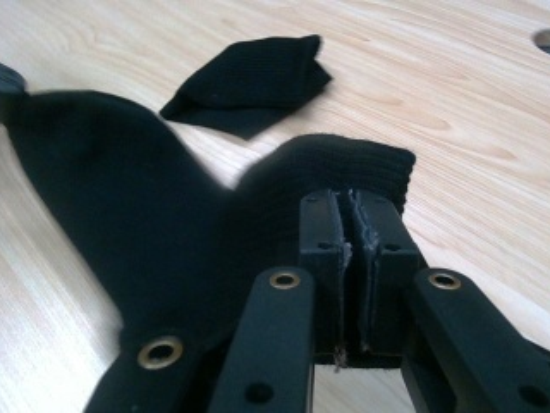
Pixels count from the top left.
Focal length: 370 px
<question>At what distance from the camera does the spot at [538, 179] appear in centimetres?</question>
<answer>23 cm.</answer>
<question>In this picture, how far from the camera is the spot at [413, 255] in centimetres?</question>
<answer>7 cm.</answer>
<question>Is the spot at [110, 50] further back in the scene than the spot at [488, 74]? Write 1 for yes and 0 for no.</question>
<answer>1</answer>
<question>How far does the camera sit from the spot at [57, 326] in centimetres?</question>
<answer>21 cm.</answer>
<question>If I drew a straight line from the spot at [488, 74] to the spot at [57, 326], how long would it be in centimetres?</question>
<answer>36 cm.</answer>
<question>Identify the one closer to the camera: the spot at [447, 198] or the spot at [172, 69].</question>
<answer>The spot at [447, 198].</answer>
